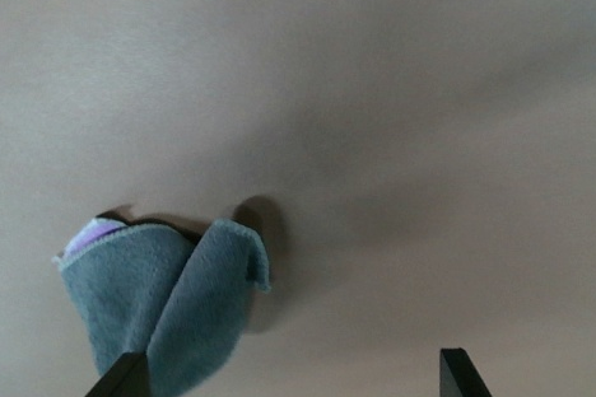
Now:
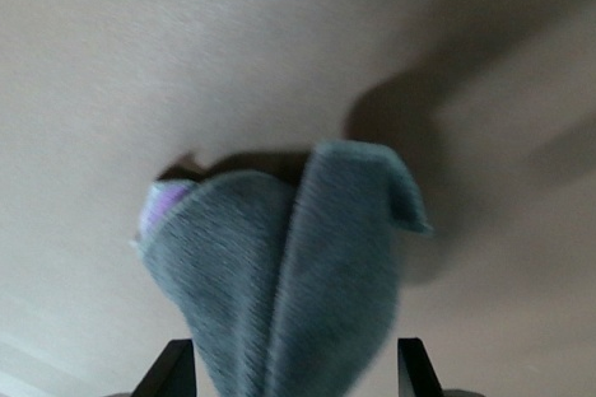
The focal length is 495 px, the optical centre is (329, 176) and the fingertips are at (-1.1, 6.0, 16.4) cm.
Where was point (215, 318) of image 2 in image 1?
[114, 317]
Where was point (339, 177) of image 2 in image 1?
[222, 241]
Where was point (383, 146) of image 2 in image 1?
[253, 230]
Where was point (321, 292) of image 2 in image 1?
[195, 307]
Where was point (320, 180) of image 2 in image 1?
[211, 240]
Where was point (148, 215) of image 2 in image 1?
[77, 240]
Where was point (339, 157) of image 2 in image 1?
[226, 229]
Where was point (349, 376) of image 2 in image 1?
[195, 375]
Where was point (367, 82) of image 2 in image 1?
[252, 192]
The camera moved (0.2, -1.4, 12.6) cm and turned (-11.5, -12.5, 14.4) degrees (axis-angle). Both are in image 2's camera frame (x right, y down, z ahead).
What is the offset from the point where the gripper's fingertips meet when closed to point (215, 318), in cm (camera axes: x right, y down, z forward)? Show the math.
Match in image 1: (114, 317)
Lens distortion: small
Corrected for the turn = (114, 317) rotated by (11.5, 12.5, -14.4) degrees = (263, 241)
Shift in y = 241 - 318 = -77 px
Pixels from centre = 241 - 176 = 65 px
Depth = (focal length · move down - pixels from centre · move ahead) / shift = (495 · (-1.4) - 65 · 12.6) / (-77) = (-693 - 819) / (-77) = -1512 / (-77) = 19.6 cm
Right of the camera = (x - centre x) · depth / focal length = (215 - 329) · 19.6 / 495 = -4.5 cm
Down from the camera = (y - centre y) · depth / focal length = (318 - 176) · 19.6 / 495 = 5.6 cm
From the fingertips = (right, down, depth) - fingertips = (-4.5, 5.6, 19.6) - (-1.1, 6.0, 16.4) = (-3.4, -0.4, 3.2) cm
Between the fingers? no
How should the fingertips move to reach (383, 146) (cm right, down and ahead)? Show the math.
Match in image 1: (253, 230)
Lens distortion: small
Corrected for the turn = (253, 230) rotated by (11.5, 12.5, -14.4) degrees = (364, 134)
Shift in x = 364 - 383 = -19 px
Pixels from centre = 364 - 329 = 35 px
Depth = (focal length · move right - pixels from centre · move ahead) / shift = (495 · 0.2 - 35 · 12.6) / (-19) = (99 - 441) / (-19) = -342 / (-19) = 18.0 cm
Right of the camera = (x - centre x) · depth / focal length = (383 - 329) · 18.0 / 495 = 2.0 cm
Down from the camera = (y - centre y) · depth / focal length = (146 - 176) · 18.0 / 495 = -1.1 cm
From the fingertips = (right, down, depth) - fingertips = (2.0, -1.1, 18.0) - (-1.1, 6.0, 16.4) = (3.1, -7.1, 1.6) cm
Between the fingers? no
